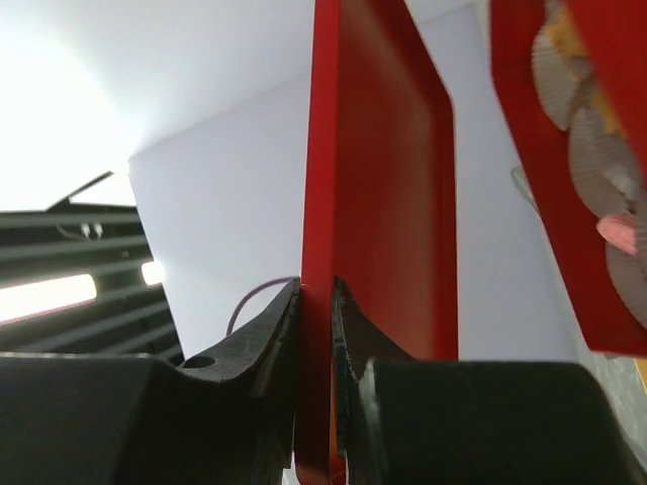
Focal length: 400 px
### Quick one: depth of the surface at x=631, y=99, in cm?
13.1

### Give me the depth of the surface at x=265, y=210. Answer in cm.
89.4

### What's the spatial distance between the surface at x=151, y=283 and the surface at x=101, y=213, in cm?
54.4

